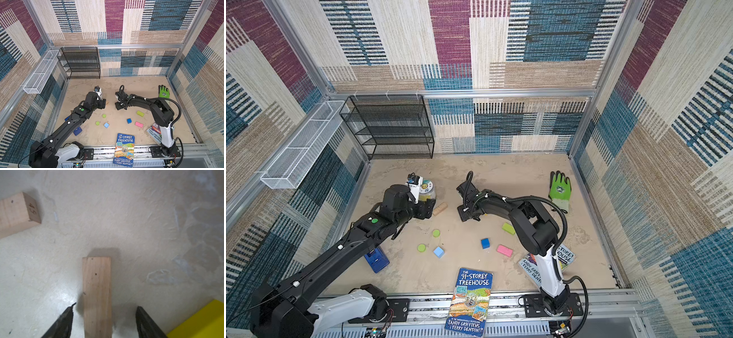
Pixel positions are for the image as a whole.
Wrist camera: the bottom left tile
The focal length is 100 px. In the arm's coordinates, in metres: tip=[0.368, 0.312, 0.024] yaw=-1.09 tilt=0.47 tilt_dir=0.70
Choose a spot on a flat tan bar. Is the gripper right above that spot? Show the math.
Flat tan bar: pixel (97, 289)
Where the gripper would land: (103, 314)
Error right in the image: about -0.004 m
Error up in the image: about 0.025 m
Image right, in the arm's axes = (cos(yaw), sin(yaw)) = (cos(-1.09), sin(-1.09)) = (0.462, -0.887)
Image up, in the arm's axes = (-sin(yaw), cos(yaw)) = (0.887, 0.462)
Move = error right * image right + error up * image up = -0.004 * (0.462, -0.887) + 0.025 * (0.887, 0.462) = (0.020, 0.015) m
Goal = tip + move = (0.368, 0.312) + (0.020, 0.015) = (0.388, 0.327) m
Distance to move = sqrt(0.020^2 + 0.015^2) = 0.025 m
Lined up (within 0.02 m)? 0.025 >= 0.02, so no
